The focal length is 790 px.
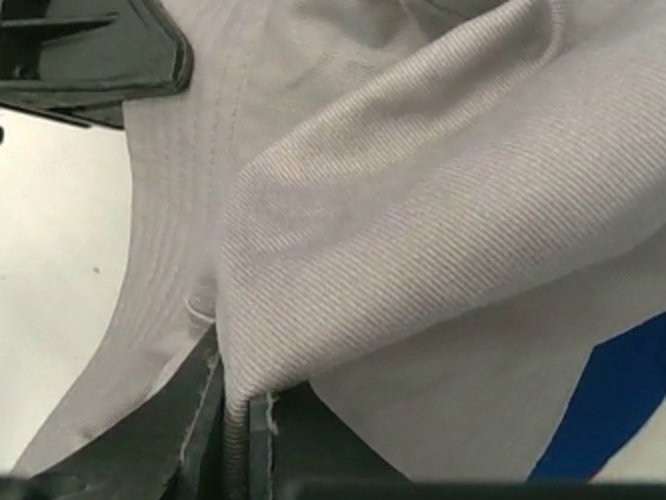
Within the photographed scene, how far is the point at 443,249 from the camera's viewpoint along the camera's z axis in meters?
0.108

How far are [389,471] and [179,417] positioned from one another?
0.093ft

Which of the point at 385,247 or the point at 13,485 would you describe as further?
the point at 385,247

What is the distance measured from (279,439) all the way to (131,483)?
0.069 ft

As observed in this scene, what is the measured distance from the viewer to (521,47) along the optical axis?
137 millimetres

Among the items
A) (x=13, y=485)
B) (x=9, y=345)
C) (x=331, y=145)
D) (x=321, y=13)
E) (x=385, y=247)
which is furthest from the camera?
(x=9, y=345)

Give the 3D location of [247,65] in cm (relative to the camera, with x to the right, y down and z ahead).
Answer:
(-2.3, -4.9, 20.7)

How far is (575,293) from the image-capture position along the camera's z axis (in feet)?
0.486

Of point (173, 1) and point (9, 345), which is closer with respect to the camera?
point (173, 1)

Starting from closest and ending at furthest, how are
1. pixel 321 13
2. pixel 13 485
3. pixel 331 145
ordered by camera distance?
pixel 13 485
pixel 331 145
pixel 321 13

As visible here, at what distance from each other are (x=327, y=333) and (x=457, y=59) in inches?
2.20

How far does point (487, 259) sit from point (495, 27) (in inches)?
1.87

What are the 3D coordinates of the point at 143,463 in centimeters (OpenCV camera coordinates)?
(-2.0, 2.2, 8.1)

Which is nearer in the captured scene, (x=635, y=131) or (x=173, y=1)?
(x=635, y=131)

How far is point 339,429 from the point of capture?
0.311ft

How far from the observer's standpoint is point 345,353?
10.8cm

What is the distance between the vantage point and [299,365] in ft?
0.351

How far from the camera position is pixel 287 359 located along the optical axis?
10.7 cm

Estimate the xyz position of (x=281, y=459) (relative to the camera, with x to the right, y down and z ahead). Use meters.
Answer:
(-0.006, 0.023, 0.084)

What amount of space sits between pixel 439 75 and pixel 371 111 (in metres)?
0.013

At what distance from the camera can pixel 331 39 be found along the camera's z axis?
0.611ft

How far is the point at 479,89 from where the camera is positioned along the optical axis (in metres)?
0.136

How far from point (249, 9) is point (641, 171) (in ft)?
0.431
